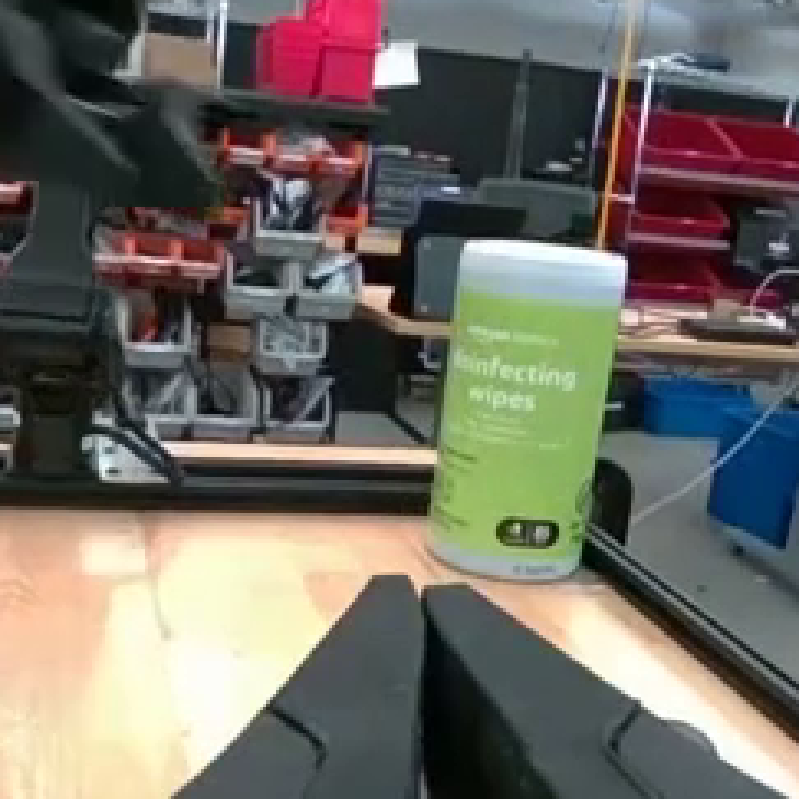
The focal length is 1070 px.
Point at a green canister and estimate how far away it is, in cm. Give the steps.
Location: (521, 455)
Opposite edges: (503, 575), (544, 246)
Apparent size = √((544 - 503)² + (575 - 246)²) = 332 px
Real size ≈ 21.1 cm
Depth = focal length · real size / apparent size = 1070 · 21.1 / 332 = 68.0 cm
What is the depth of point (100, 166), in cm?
37.8
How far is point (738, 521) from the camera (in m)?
3.234
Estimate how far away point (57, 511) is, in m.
0.758
